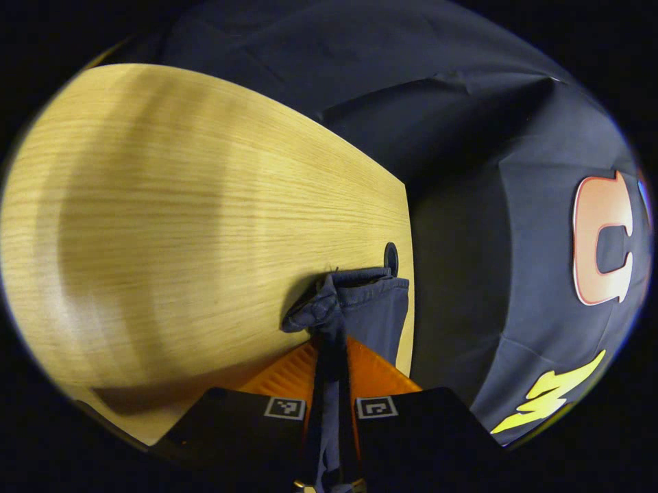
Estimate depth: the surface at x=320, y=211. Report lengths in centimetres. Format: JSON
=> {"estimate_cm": 15.2}
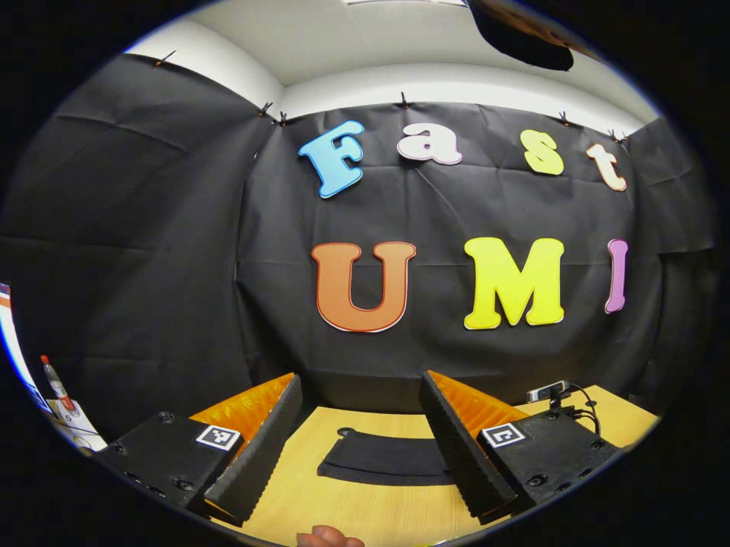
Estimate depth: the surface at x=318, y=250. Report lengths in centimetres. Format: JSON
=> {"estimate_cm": 71.7}
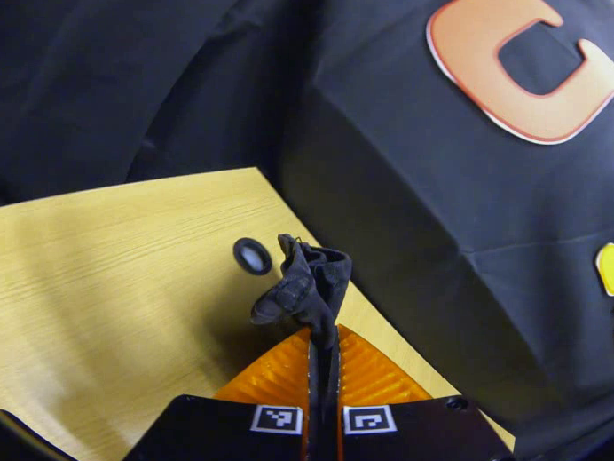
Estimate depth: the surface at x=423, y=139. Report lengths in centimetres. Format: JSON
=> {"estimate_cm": 31.5}
